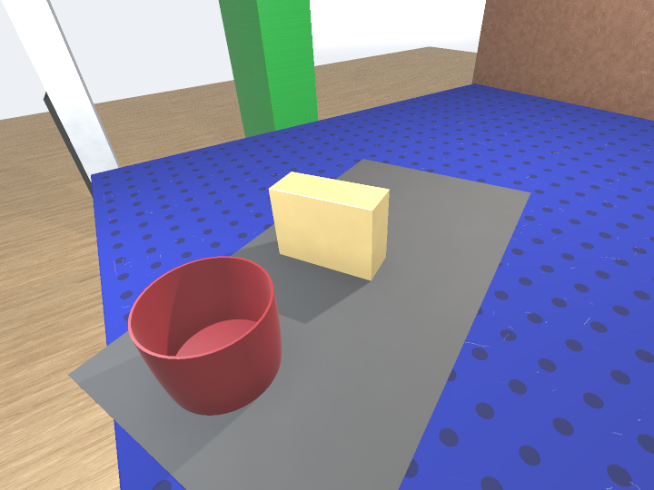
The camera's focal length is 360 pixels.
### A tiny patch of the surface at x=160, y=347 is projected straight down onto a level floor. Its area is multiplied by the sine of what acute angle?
approx. 4°

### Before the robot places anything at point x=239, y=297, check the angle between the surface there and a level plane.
approx. 87°

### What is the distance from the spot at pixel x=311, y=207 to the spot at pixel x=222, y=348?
approx. 22.2cm

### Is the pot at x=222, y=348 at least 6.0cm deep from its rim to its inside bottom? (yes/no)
yes

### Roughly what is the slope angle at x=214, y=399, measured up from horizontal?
approx. 86°

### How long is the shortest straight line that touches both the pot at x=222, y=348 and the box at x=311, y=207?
approx. 11.8cm

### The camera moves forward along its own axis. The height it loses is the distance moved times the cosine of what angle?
approx. 54°

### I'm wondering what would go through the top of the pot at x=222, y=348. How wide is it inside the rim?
approx. 12.5cm

